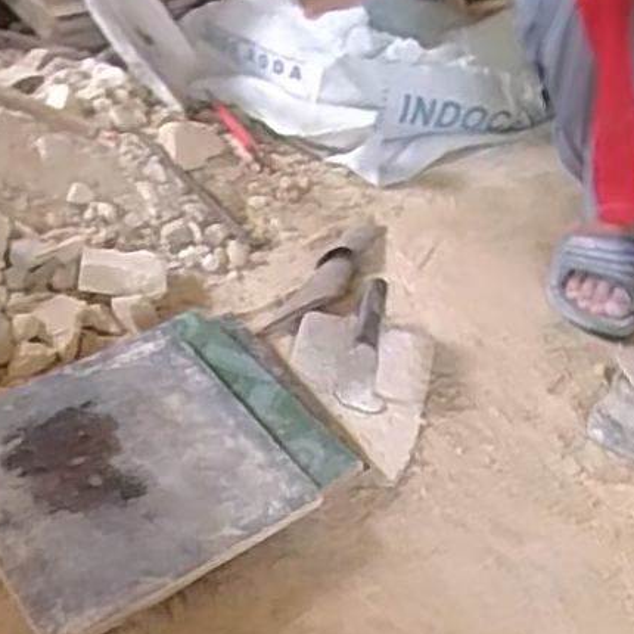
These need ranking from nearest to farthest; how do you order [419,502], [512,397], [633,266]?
[419,502]
[512,397]
[633,266]

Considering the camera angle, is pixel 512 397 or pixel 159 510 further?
pixel 512 397

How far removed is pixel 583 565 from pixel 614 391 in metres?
0.186

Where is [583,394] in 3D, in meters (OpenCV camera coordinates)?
(0.266, 0.078, 0.922)

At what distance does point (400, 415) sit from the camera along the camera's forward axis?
0.910 m

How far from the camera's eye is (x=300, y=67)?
128.2 cm

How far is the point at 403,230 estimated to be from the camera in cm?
116.0

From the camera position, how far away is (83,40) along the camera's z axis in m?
1.499

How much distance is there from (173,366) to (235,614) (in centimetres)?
24.1

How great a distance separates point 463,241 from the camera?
1153mm

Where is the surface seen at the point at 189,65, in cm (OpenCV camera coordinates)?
(-19.6, -38.6, 140.7)

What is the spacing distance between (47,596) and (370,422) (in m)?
0.355

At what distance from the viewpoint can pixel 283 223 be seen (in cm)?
118.3

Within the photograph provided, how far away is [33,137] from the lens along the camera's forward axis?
1.073 meters

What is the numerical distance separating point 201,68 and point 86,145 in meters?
0.382

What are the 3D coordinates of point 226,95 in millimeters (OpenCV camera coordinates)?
(-133, -326, 1344)

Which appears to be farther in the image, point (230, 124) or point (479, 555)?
point (230, 124)

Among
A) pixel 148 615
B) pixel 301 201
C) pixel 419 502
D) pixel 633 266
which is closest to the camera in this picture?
pixel 148 615

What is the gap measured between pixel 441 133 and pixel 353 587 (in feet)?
2.587

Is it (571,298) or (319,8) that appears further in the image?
(319,8)

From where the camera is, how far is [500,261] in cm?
113.6

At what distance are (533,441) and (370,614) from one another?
0.257 meters

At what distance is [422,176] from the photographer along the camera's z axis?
1.295m
